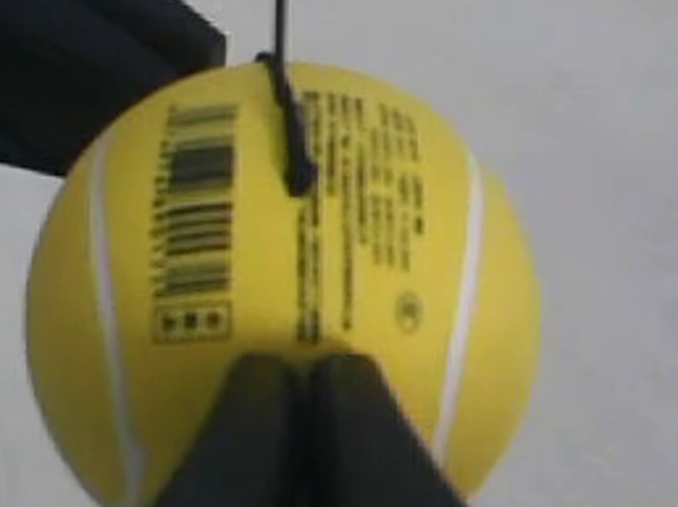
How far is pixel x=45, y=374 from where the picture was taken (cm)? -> 12.4 cm
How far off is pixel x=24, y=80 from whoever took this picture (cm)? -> 16.1 cm
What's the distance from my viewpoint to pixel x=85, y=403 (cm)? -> 12.0 cm
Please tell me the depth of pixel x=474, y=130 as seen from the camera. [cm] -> 49.5 cm
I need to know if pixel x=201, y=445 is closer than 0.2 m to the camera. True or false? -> true
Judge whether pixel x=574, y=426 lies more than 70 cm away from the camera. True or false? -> false
